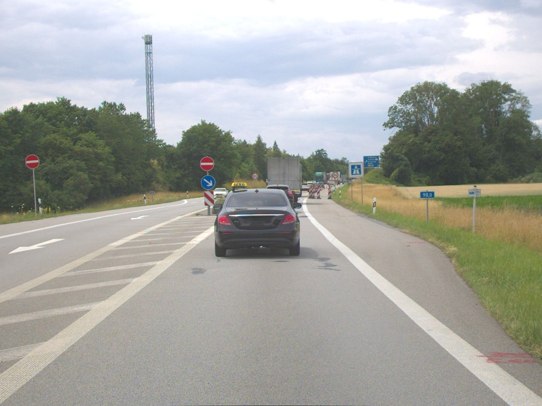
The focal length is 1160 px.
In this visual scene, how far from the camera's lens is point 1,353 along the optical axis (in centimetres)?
1050

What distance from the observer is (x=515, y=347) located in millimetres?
10873

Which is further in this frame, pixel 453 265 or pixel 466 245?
pixel 466 245

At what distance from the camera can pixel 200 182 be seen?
202ft

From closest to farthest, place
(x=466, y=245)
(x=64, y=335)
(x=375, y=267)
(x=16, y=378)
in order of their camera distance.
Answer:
(x=16, y=378) → (x=64, y=335) → (x=375, y=267) → (x=466, y=245)

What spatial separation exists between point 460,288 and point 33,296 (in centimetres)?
618

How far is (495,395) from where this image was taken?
8392 millimetres

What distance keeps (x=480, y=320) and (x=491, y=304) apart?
1.81 meters

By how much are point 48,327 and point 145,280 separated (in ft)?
19.7

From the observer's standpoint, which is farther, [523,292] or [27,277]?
[27,277]

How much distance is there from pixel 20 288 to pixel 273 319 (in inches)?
212

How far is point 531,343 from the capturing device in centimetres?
1107

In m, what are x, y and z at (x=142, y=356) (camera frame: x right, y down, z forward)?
(-1.14, 1.34, 10.25)

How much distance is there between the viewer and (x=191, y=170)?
61.5 m

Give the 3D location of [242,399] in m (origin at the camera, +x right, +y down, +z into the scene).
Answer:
(-0.20, 1.38, 8.19)

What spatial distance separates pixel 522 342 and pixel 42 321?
17.1 ft

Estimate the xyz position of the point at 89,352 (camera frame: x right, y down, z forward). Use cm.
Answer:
(-163, 134, 1043)

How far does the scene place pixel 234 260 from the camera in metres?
23.1

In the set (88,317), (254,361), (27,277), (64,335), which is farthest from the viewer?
(27,277)

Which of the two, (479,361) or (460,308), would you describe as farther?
(460,308)

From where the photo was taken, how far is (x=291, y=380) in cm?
889

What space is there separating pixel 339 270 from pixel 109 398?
40.8 ft

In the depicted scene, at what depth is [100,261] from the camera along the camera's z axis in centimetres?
2298
